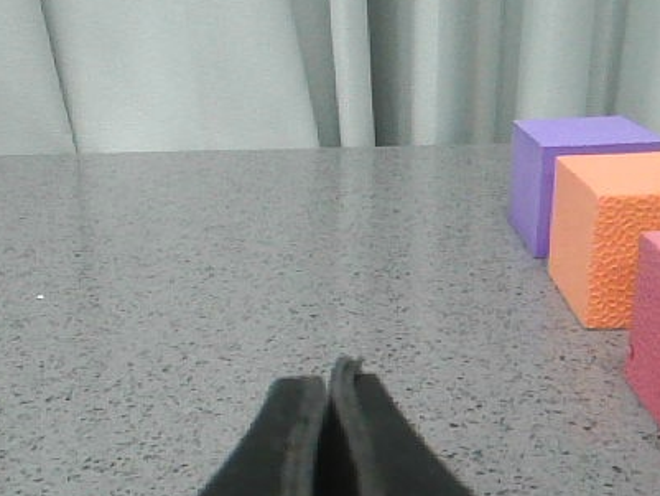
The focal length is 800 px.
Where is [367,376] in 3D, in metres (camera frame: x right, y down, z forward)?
(0.005, 0.018, 0.116)

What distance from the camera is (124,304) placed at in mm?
384

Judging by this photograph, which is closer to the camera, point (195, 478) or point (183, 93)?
point (195, 478)

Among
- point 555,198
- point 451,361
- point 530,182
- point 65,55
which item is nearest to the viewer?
point 451,361

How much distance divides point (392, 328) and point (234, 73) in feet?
1.131

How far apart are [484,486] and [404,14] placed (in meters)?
0.464

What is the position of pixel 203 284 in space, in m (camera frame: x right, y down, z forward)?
(-0.064, 0.018, 0.404)

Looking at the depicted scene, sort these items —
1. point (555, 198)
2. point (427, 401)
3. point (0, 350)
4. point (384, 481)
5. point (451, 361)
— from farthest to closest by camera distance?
1. point (555, 198)
2. point (0, 350)
3. point (451, 361)
4. point (427, 401)
5. point (384, 481)

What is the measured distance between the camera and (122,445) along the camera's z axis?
0.278 meters

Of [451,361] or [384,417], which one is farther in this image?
[451,361]

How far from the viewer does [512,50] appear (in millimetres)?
653

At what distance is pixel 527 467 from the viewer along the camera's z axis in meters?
0.259

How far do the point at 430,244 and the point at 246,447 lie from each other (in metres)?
0.356

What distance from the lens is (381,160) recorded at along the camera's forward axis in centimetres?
60.7

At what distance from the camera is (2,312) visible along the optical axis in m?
0.381

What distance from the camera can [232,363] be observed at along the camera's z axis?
0.327 metres

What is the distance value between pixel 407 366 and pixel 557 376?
5.7 cm

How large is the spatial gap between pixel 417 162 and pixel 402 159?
1.5 cm

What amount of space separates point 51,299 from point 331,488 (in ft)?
1.045

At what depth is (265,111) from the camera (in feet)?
2.111

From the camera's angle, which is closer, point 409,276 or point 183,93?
point 409,276

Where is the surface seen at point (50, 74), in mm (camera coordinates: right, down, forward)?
(-219, -135, 632)

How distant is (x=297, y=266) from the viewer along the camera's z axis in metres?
0.421
